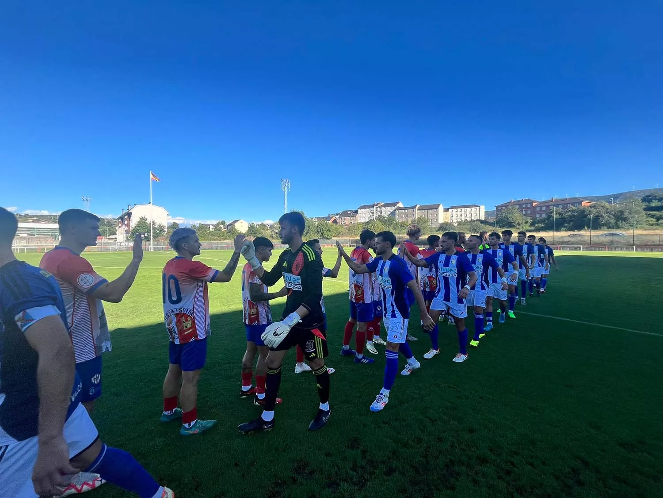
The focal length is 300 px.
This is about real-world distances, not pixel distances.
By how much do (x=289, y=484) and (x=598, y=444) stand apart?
331 cm

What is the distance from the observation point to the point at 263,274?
3.85 m

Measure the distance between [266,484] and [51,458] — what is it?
1906mm

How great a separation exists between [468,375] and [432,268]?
293cm

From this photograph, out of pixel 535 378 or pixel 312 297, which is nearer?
pixel 312 297

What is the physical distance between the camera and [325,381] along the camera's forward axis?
12.1ft

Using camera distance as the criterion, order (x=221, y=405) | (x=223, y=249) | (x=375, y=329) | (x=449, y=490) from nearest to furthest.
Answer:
(x=449, y=490) → (x=221, y=405) → (x=375, y=329) → (x=223, y=249)

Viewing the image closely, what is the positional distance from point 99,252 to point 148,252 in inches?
312

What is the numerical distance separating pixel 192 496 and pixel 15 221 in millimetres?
2548

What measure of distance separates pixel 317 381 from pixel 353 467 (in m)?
0.96

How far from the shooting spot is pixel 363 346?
19.0ft

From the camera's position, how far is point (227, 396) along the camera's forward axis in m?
4.45

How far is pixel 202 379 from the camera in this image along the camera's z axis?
16.4 feet

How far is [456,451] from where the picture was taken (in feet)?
10.5

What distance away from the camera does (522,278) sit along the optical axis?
11148 millimetres

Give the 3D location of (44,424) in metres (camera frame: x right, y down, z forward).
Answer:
(-1.34, 0.81, 1.41)

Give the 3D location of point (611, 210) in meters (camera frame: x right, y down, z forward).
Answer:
(55.87, -7.60, 60.59)

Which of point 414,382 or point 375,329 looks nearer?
point 414,382

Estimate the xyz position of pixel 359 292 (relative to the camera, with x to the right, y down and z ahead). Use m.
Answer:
(0.55, 0.86, 5.99)

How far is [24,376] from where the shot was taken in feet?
4.80

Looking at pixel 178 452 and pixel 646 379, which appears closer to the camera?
pixel 178 452

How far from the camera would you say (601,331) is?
287 inches

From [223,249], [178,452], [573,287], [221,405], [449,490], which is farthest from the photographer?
[223,249]
